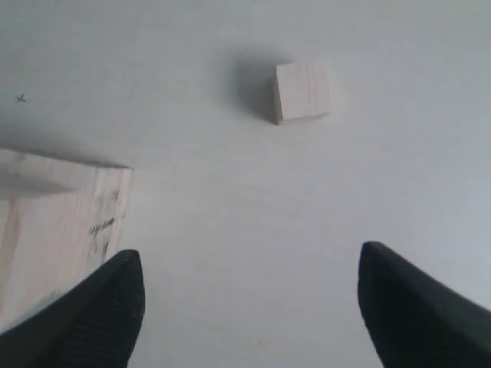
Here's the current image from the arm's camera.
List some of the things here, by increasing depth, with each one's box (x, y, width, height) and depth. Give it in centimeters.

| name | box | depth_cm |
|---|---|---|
| small wooden cube | [0, 149, 133, 182] | 21.9 |
| small wooden cube | [275, 61, 55, 62] | 28.5 |

